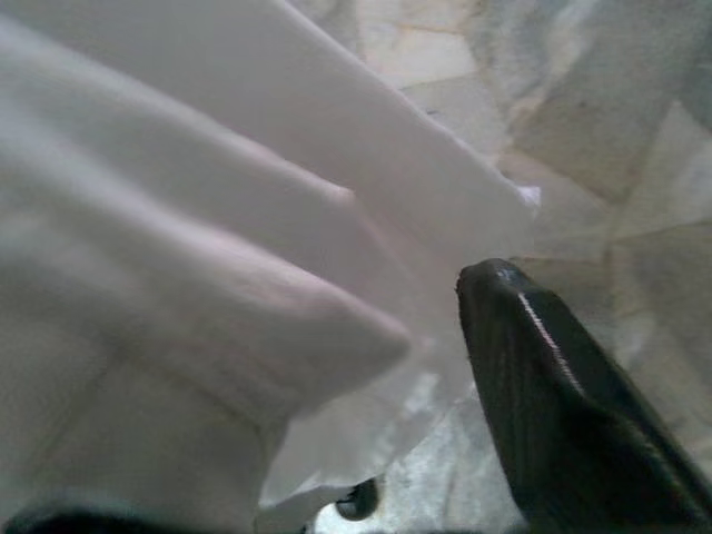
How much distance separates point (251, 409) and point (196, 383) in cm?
1.3

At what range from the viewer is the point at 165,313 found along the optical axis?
0.283ft

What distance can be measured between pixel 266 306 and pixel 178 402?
0.95 inches

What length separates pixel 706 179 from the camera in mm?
546

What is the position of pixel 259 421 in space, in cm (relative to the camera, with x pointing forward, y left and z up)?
(9.2, 2.0, -3.3)

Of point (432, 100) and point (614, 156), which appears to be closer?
point (614, 156)

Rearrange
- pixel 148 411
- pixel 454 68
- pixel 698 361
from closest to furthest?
pixel 148 411 < pixel 698 361 < pixel 454 68

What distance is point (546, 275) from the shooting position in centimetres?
60.2

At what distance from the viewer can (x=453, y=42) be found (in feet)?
2.272

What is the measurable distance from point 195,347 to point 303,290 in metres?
0.025

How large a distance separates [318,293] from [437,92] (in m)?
0.662

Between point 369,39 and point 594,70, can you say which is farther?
point 369,39

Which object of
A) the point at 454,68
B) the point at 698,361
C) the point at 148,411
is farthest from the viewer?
the point at 454,68

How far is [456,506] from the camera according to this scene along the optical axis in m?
0.593

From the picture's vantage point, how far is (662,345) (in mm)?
546

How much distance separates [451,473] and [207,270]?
0.606m

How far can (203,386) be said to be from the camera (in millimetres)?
86

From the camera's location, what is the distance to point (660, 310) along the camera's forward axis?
1.806 ft

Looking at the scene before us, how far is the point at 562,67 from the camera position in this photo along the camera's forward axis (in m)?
0.624

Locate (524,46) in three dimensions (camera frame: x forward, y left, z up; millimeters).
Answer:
(648, -245, 314)

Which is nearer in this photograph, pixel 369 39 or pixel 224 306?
pixel 224 306

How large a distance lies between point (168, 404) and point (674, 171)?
66.0cm

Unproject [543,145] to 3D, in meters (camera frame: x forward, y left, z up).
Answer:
(0.621, -0.261, 0.163)
